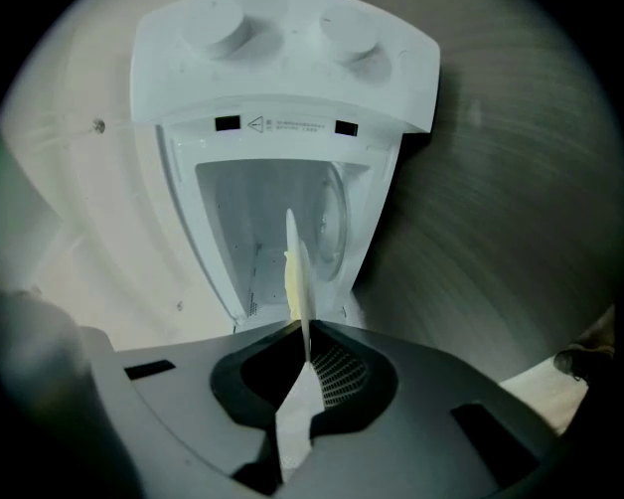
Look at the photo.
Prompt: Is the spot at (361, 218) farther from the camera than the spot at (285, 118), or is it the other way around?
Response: spot at (361, 218)

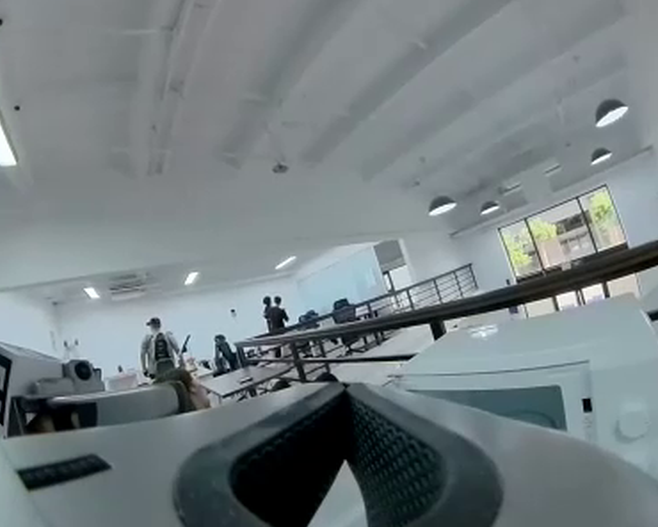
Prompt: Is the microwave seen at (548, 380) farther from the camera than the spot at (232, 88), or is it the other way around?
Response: spot at (232, 88)

